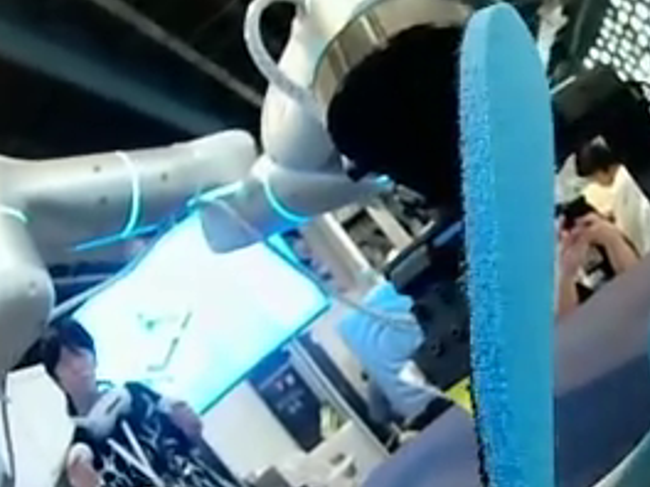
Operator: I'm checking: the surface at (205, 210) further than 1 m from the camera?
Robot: nope
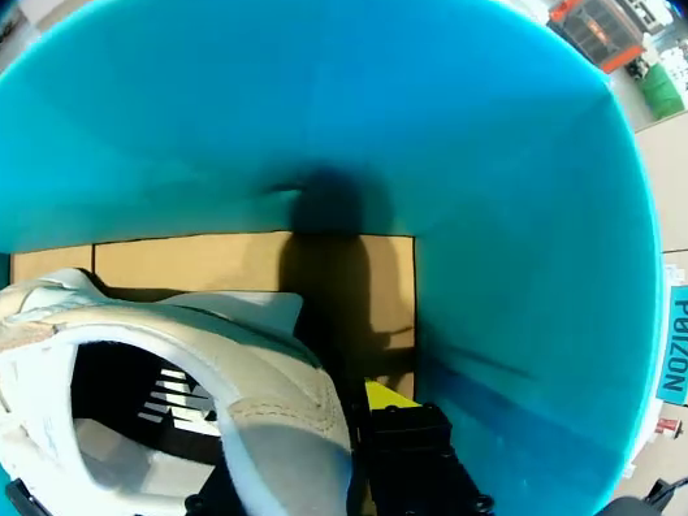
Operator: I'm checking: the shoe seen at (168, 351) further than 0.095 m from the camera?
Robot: nope
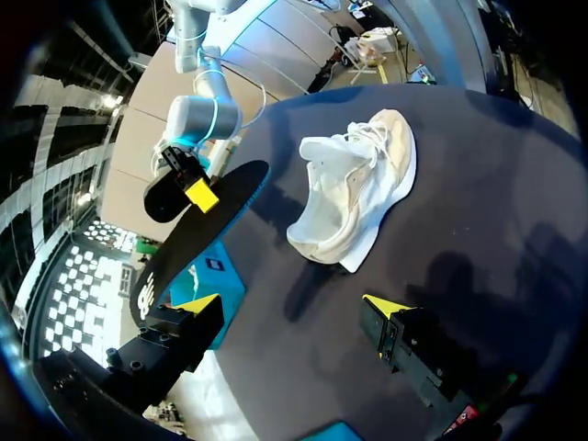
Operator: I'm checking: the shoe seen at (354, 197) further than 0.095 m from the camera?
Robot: yep
